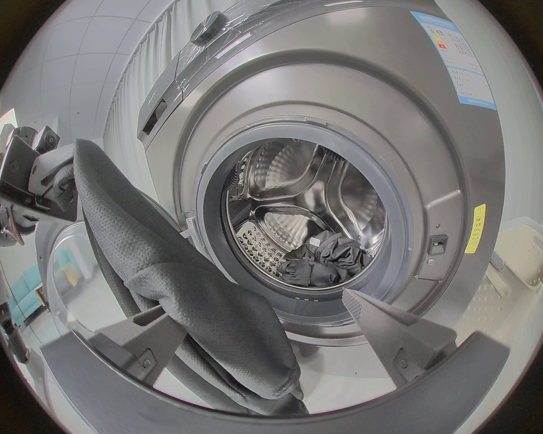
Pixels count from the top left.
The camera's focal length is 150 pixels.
Which object has the greater depth, pixel (323, 204) or pixel (318, 272)?
(A) pixel (323, 204) (B) pixel (318, 272)
Answer:
A
At what distance from the camera does pixel (387, 202) appear?
(A) 12 centimetres (B) 47 centimetres (C) 23 centimetres
Answer:
A
Looking at this photo, is pixel (319, 127) or pixel (193, 214) farther from where the picture was taken?
(A) pixel (319, 127) (B) pixel (193, 214)
Answer:
B
From this vantage point, how far off is pixel (363, 262)?
(A) 34 centimetres (B) 62 centimetres
Answer:
A
